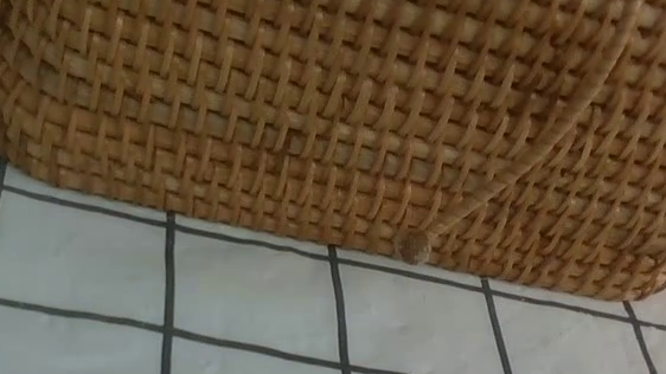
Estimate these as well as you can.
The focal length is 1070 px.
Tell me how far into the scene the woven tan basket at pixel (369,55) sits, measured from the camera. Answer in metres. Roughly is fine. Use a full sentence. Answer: The estimated depth of the woven tan basket at pixel (369,55) from the camera is 0.26 metres.
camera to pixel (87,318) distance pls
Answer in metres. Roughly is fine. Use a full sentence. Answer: Seen from the camera, pixel (87,318) lies at a depth of 0.26 metres.
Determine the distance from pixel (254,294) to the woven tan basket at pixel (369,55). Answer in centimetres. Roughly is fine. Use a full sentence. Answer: The real-world distance between pixel (254,294) and the woven tan basket at pixel (369,55) is approximately 7 centimetres.
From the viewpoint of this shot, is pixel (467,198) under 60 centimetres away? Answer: yep
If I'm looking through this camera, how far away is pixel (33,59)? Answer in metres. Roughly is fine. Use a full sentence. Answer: Measured from the camera, pixel (33,59) is 0.26 metres away.
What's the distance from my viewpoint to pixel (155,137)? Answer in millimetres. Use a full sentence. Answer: The z-distance from the camera to pixel (155,137) is 267 millimetres.
